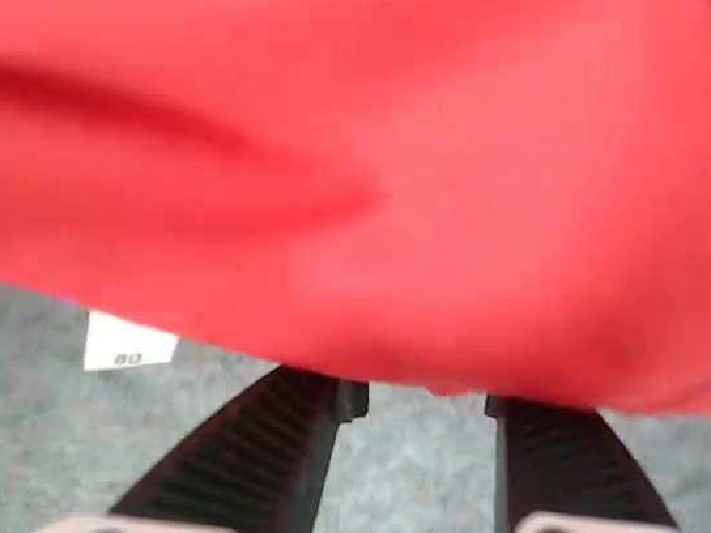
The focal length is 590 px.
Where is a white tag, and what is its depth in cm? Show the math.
Location: (126, 344)
Edges: (85, 340), (174, 351)
Size in pixels = √((174 - 85)² + (351 - 340)²) = 90 px
Physical size ≈ 2.3 cm
Depth = focal length · physical size / size in pixels = 590 · 2.3 / 90 = 15.1 cm
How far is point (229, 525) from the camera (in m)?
0.08
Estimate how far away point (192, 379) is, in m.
0.15
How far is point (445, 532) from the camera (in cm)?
18.0
